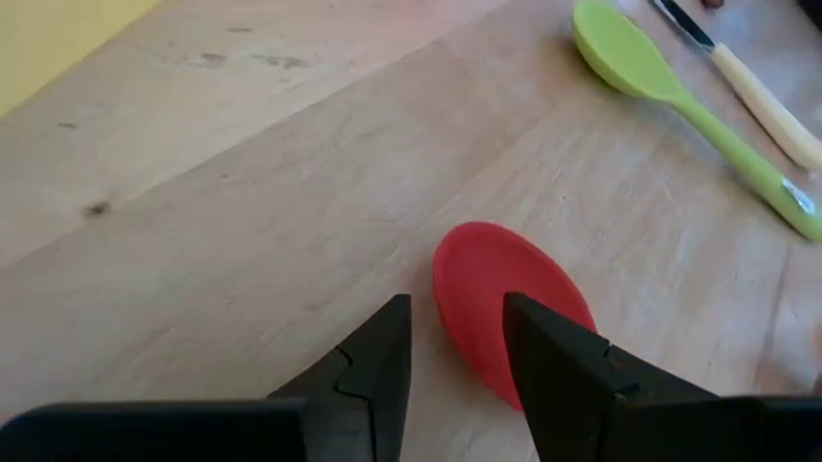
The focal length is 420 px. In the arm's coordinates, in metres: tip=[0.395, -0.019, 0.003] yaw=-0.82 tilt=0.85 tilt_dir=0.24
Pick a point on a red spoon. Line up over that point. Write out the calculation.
Red spoon: at (489, 263)
Where the gripper would land: (452, 307)
Gap right in the image ≈ 0.013 m
Gap up in the image ≈ 0.014 m
Image right, in the arm's axes = (cos(yaw), sin(yaw)) = (cos(-0.82), sin(-0.82)) = (0.682, -0.731)
Image up, in the arm's axes = (-sin(yaw), cos(yaw)) = (0.731, 0.682)
Move = gap right × image right + gap up × image up = 0.013 × (0.682, -0.731) + 0.014 × (0.731, 0.682) = (0.019, 0.000) m
Target = tip + move = (0.395, -0.019) + (0.019, 0.000) = (0.414, -0.019) m
Length of the move = √(0.019² + 0.000²) = 0.019 m
Already lined up (within 0.02 m)? 0.019 < 0.02, so yes
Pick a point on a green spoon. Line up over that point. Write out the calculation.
Green spoon: at (623, 57)
Where the gripper would land: (452, 307)
Gap right in the image ≈ 0.088 m
Gap up in the image ≈ 0.116 m
Image right, in the arm's axes = (cos(yaw), sin(yaw)) = (cos(-0.82), sin(-0.82)) = (0.682, -0.731)
Image up, in the arm's axes = (-sin(yaw), cos(yaw)) = (0.731, 0.682)
Move = gap right × image right + gap up × image up = 0.088 × (0.682, -0.731) + 0.116 × (0.731, 0.682) = (0.145, 0.015) m
Target = tip + move = (0.395, -0.019) + (0.145, 0.015) = (0.540, -0.004) m
Length of the move = √(0.145² + 0.015²) = 0.146 m
Already lined up (within 0.02 m)? 0.146 ≥ 0.02, so no
